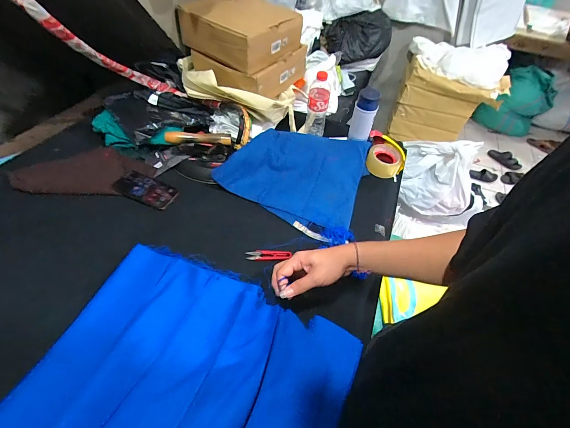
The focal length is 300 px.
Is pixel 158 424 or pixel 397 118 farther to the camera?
pixel 397 118

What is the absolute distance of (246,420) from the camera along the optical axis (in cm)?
48.6

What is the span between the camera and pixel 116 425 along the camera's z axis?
45.3 cm

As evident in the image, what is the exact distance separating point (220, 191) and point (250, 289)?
0.32 meters

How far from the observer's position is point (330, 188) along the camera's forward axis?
31.81 inches

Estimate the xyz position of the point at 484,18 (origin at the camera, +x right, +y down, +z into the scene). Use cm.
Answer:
(83.2, -81.6, 119.4)

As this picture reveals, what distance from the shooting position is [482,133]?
7.854ft

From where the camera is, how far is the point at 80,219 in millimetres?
758

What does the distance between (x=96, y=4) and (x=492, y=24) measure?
147.9 cm

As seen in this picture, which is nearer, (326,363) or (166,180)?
(326,363)

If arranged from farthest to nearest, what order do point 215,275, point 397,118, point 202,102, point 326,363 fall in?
point 397,118 > point 202,102 > point 215,275 > point 326,363

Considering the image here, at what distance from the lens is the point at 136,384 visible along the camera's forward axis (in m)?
0.48

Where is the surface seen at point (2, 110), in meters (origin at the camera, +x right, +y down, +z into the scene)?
(-1.089, -0.400, 1.153)

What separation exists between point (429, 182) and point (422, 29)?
0.68m

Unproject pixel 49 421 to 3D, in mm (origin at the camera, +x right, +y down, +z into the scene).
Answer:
(-338, 297, 443)

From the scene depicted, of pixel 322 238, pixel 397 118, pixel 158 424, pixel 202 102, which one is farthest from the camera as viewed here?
pixel 397 118

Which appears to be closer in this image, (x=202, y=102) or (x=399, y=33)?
(x=202, y=102)

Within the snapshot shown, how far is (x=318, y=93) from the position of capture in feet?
2.94

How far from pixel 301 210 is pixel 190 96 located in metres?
0.47

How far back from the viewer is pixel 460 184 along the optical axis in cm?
132.8

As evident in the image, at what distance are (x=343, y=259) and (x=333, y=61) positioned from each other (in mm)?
882

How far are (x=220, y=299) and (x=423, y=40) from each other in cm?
139.4

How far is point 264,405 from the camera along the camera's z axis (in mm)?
499
